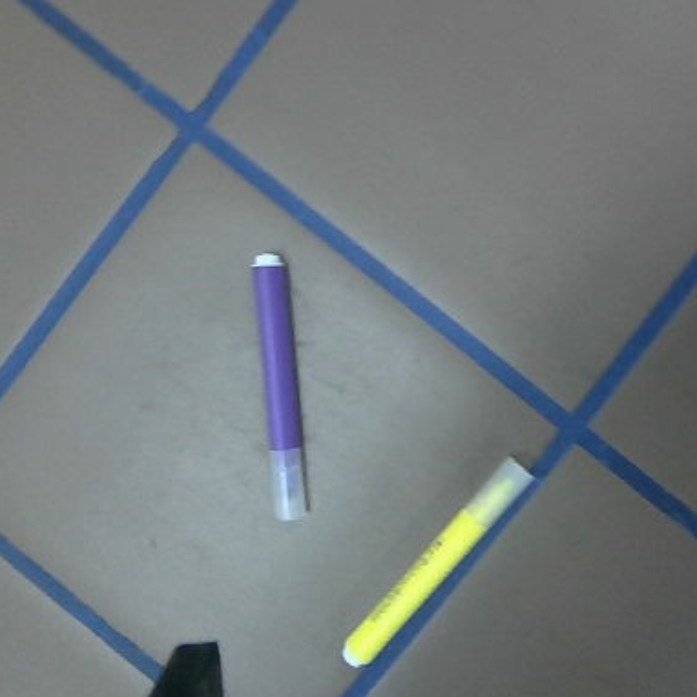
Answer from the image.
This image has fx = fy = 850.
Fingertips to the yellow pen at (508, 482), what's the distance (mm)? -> Approx. 262 mm.
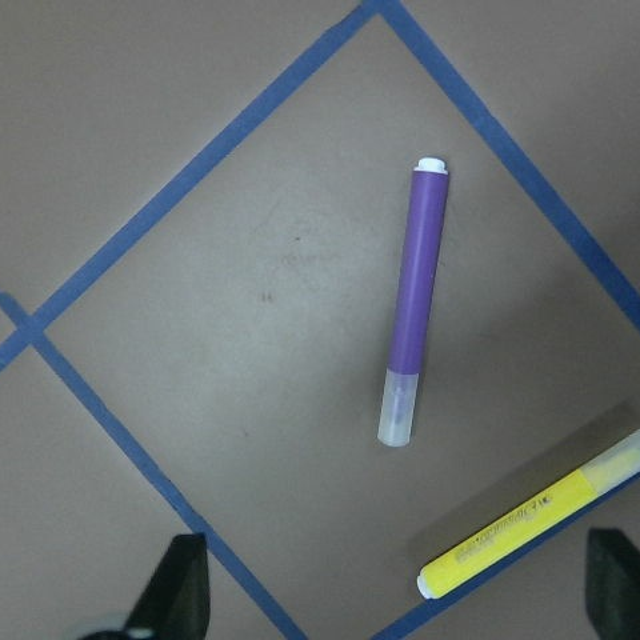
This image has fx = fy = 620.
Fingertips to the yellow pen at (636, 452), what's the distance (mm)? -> Approx. 172 mm.
